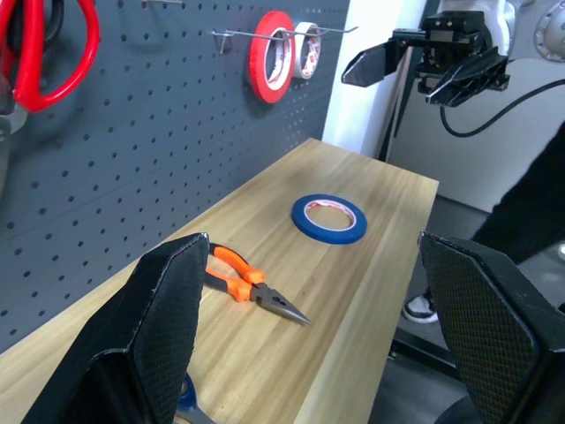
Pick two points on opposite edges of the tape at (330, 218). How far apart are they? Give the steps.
True size ≈ 11.1 cm
Edges: (292, 208), (366, 229)
Apparent size = √((366 − 292)² + (229 − 208)²) = 77 px
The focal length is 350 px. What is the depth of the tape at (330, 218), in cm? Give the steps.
Depth = focal length × true size / apparent size = 350 × 11.1 / 77 = 50.5 cm
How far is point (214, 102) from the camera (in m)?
0.411
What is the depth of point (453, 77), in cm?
24.2
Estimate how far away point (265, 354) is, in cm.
32.1
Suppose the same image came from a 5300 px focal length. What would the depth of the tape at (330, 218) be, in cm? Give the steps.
Depth = focal length × true size / apparent size = 5300 × 11.1 / 77 = 764.0 cm
